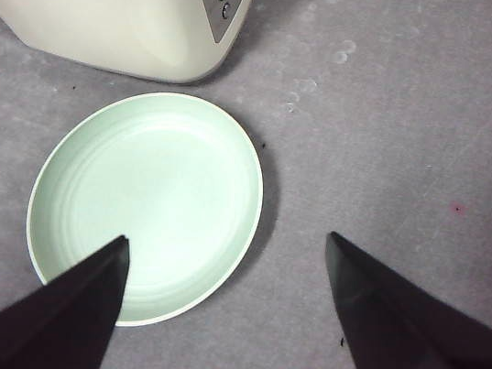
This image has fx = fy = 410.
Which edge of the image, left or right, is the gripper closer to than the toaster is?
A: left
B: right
B
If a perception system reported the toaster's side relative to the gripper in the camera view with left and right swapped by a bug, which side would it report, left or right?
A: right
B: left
A
